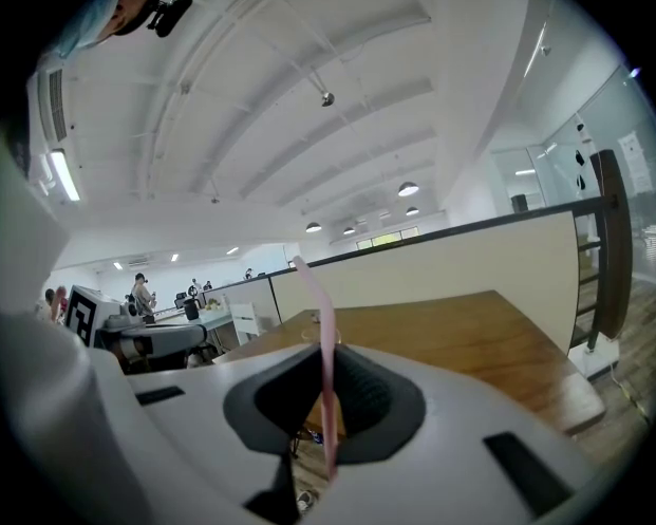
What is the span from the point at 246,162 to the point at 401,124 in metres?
3.641

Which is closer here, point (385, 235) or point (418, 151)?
point (418, 151)

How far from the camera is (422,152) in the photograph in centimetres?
361.0

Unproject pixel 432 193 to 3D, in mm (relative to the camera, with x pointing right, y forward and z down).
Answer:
(3643, 4711, -2426)

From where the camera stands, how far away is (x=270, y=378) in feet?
0.202

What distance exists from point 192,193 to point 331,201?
4.263m

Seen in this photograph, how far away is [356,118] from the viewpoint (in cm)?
251.3

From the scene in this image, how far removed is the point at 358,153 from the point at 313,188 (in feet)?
5.490

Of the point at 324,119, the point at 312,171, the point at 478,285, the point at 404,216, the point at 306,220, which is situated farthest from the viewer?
the point at 306,220

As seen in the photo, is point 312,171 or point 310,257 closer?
point 312,171

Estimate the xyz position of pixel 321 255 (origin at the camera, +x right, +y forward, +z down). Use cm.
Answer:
(-24.9, 622.5, -29.1)

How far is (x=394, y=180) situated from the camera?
4.910m

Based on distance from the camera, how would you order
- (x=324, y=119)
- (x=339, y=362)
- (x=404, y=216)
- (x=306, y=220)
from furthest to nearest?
(x=306, y=220), (x=404, y=216), (x=324, y=119), (x=339, y=362)

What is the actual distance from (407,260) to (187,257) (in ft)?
18.927

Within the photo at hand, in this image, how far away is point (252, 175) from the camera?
365.9 cm

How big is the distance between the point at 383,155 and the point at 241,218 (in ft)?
14.341

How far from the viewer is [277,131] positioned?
2565 millimetres

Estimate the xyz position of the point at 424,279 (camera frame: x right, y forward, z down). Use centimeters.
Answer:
(41.7, 62.3, 7.3)

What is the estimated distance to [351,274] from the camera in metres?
0.805

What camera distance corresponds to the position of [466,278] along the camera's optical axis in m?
0.527

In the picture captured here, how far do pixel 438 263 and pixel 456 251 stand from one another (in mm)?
89

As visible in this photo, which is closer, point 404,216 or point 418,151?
point 418,151

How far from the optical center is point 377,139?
3.225 meters
